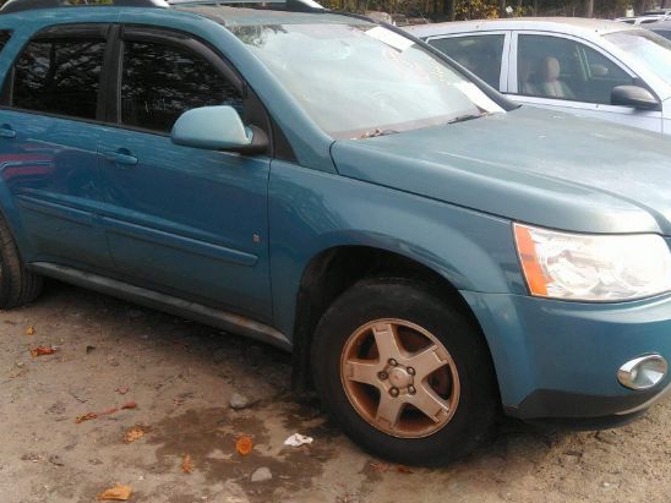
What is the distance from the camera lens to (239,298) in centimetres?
336

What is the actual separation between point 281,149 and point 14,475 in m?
1.71

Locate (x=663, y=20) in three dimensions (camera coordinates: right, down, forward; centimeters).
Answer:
(583, -412, 1326)

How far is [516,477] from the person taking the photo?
115 inches

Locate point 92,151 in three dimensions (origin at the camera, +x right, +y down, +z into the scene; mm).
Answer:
(-1228, -508, 3779)

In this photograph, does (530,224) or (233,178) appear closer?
(530,224)

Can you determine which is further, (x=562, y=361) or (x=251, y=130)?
(x=251, y=130)

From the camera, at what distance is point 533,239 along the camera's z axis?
251 cm

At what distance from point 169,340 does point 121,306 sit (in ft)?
2.30

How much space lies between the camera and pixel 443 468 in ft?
9.77

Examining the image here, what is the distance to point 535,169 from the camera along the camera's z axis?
2.80 metres

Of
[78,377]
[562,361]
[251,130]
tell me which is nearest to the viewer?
[562,361]

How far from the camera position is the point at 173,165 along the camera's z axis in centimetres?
342

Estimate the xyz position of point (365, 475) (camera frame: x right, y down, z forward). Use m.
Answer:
(0.12, 0.89, 2.98)

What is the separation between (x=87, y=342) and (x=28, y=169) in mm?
1025

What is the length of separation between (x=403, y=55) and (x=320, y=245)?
1527 millimetres

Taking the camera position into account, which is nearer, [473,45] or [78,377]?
[78,377]

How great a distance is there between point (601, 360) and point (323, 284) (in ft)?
3.74

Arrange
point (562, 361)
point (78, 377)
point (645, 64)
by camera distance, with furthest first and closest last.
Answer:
point (645, 64), point (78, 377), point (562, 361)

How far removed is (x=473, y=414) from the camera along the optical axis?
8.92 ft

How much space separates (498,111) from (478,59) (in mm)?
2450

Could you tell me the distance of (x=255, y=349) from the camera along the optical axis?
13.6 ft

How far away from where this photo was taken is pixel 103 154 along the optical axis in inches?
146
